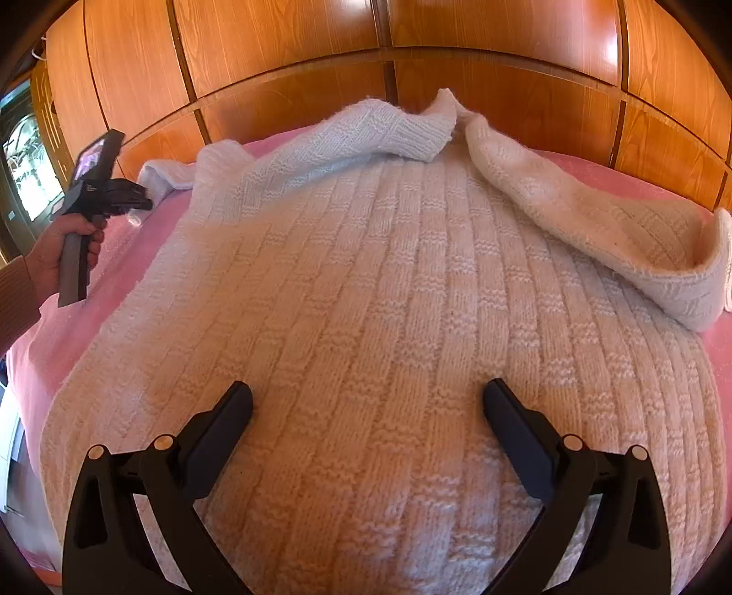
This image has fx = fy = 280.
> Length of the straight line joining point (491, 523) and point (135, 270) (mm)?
~373mm
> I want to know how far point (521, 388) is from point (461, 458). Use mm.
~38mm
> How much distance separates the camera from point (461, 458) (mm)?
~86mm
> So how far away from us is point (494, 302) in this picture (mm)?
~126mm
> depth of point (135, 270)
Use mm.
~246mm
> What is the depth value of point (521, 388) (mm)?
~98mm
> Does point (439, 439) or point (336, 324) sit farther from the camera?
point (336, 324)
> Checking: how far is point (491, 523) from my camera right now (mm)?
~67mm
